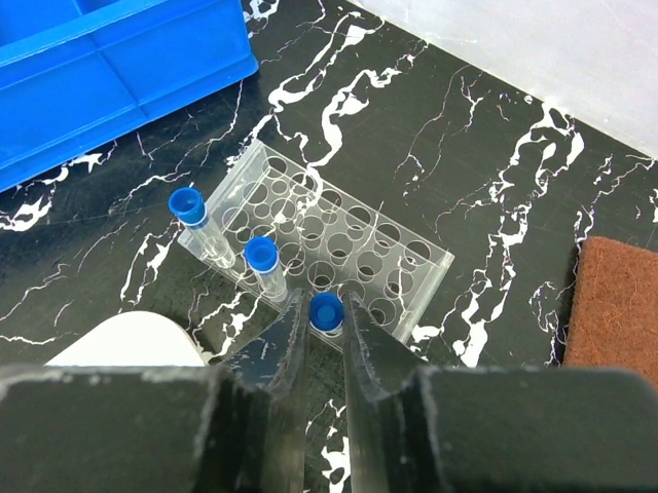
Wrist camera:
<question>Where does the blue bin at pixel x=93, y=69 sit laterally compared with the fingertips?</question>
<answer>Roughly 5.1 in left.</answer>
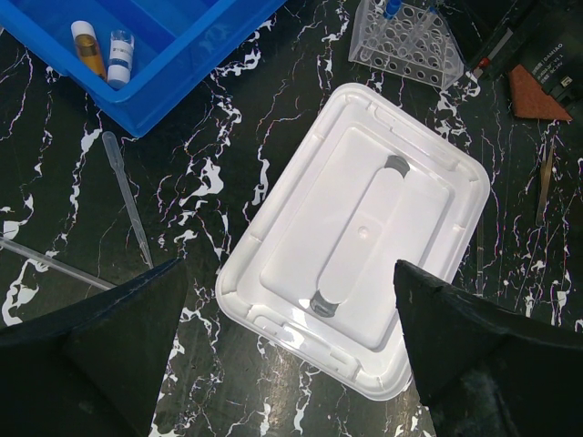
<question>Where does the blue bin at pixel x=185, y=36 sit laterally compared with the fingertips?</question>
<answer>Roughly 3.6 in left.</answer>
